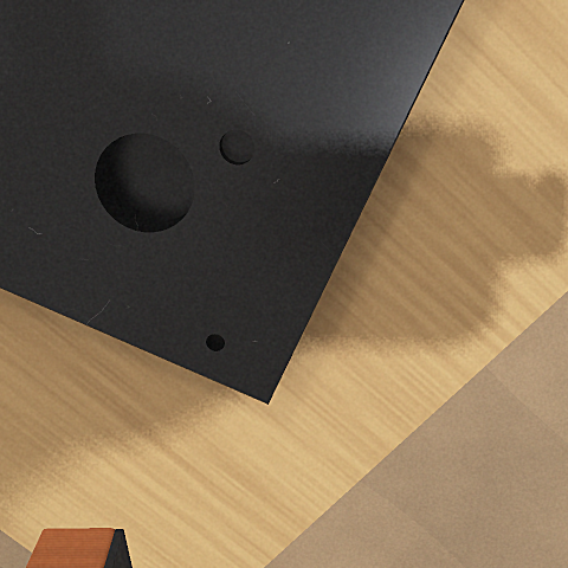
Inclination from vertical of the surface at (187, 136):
90°
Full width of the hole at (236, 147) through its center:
1 cm
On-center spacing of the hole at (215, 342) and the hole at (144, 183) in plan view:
5 cm
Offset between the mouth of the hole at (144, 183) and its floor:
1 cm
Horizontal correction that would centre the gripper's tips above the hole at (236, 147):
6 cm
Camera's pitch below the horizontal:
69°
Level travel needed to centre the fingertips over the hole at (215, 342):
6 cm
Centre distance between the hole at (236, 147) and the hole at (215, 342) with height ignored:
5 cm
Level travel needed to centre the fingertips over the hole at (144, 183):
7 cm
